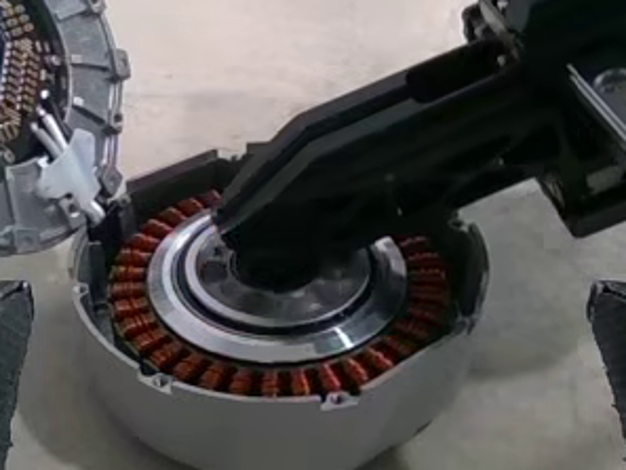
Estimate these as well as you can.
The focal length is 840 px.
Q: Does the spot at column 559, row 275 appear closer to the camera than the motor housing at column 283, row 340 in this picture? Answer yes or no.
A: No.
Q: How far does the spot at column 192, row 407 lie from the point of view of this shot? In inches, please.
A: The camera is 6.1 in from the spot at column 192, row 407.
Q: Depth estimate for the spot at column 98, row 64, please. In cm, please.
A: The spot at column 98, row 64 sits about 20.2 cm away.
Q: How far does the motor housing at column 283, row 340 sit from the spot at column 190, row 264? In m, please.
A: Somewhere around 0.030 m.
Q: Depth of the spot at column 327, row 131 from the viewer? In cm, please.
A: The depth is 17.4 cm.
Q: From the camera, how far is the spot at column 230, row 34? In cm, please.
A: I'd say 34.9 cm.
